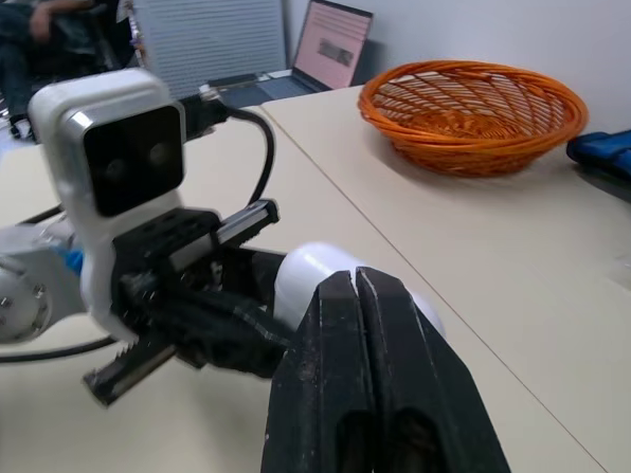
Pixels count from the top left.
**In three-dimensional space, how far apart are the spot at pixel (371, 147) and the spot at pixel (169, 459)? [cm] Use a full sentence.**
Measured in 3D, the distance from the spot at pixel (371, 147) to the spot at pixel (169, 459) is 44.1 centimeters.

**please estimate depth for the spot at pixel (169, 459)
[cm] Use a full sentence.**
The distance from the camera to the spot at pixel (169, 459) is 25.9 centimeters.

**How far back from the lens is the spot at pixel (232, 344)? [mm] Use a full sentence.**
The range from the camera to the spot at pixel (232, 344) is 128 millimeters.

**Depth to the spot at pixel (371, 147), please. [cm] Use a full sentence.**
From the viewpoint of this photo, the spot at pixel (371, 147) is 57.0 centimeters away.

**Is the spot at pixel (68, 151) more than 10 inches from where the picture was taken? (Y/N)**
N

